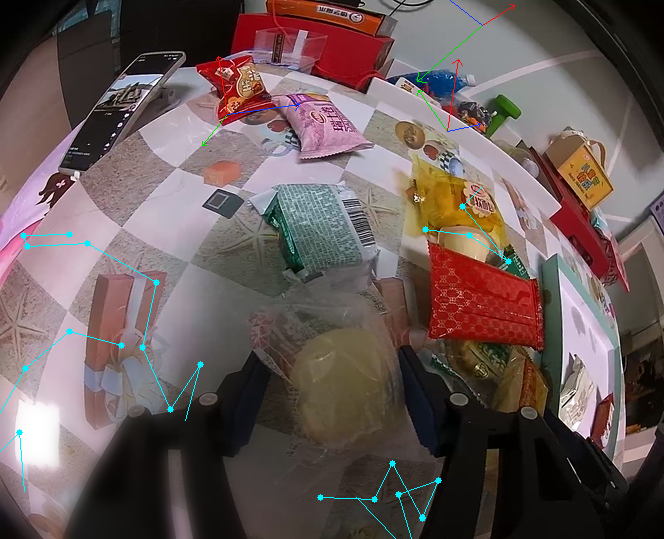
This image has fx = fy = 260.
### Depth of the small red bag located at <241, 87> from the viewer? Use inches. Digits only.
6.9

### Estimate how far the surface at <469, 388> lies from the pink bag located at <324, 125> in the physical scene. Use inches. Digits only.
8.7

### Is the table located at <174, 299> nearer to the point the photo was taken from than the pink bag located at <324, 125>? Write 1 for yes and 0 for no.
1

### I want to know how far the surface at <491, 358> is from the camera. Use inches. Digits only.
5.5

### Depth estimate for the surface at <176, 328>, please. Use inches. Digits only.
4.6

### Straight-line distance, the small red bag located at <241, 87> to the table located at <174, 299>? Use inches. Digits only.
7.8

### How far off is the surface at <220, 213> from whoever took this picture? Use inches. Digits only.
6.0

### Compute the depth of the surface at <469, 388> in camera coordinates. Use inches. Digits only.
5.4

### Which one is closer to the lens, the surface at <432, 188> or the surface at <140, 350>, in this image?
surface at <140, 350>

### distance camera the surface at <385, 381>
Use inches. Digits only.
3.8

